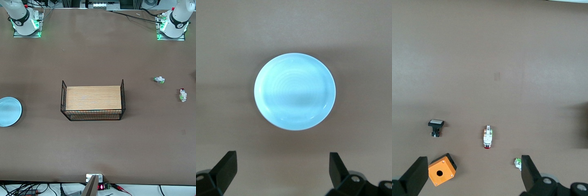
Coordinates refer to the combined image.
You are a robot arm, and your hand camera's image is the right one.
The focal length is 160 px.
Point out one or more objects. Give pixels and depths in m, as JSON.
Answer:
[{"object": "orange box", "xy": [442, 169], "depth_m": 0.538}]

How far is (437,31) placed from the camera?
1.854 ft

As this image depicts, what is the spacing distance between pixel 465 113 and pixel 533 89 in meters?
0.269

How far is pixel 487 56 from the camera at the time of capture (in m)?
0.578

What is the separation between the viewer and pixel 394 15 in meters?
0.556

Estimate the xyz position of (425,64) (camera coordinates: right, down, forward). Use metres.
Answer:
(-0.236, -0.125, 0.573)

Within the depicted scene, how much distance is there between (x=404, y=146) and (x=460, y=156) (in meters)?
0.218

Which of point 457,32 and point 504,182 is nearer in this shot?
point 457,32

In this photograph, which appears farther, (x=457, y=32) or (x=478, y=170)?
(x=478, y=170)

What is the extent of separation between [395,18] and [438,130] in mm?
434

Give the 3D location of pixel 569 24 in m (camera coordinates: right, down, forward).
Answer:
(0.287, -0.265, 0.578)

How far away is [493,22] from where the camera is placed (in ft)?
1.866

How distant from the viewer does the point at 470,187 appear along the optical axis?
615 mm

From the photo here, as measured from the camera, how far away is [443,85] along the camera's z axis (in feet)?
1.908

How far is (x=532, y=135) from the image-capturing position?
0.606 metres

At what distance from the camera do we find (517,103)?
0.595 meters

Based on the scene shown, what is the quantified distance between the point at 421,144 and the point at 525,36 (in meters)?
0.560

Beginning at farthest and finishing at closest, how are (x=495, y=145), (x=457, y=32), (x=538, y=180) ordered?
(x=495, y=145) > (x=457, y=32) > (x=538, y=180)
